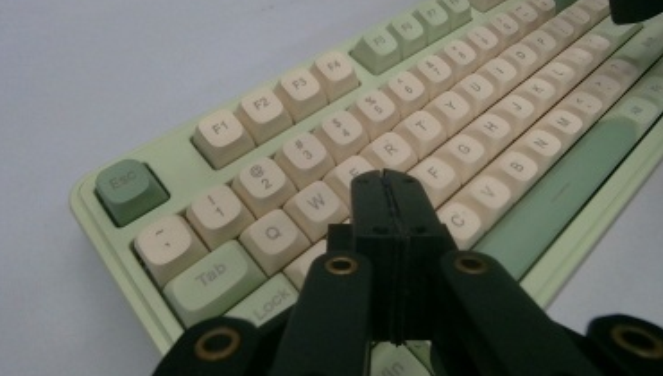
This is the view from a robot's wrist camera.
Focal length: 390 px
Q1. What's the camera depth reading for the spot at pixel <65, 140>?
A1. That's 19.1 cm.

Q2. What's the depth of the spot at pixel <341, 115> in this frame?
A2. 15.6 cm from the camera.

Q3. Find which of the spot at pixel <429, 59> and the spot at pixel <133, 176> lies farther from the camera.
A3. The spot at pixel <429, 59> is the farther one.

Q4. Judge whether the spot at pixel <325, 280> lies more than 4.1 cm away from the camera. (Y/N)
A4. Y

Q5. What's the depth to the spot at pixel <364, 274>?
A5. 6.6 cm.

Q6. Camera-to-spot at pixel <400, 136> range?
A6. Around 15.6 cm.

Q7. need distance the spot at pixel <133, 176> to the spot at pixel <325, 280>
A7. It's about 9.7 cm.

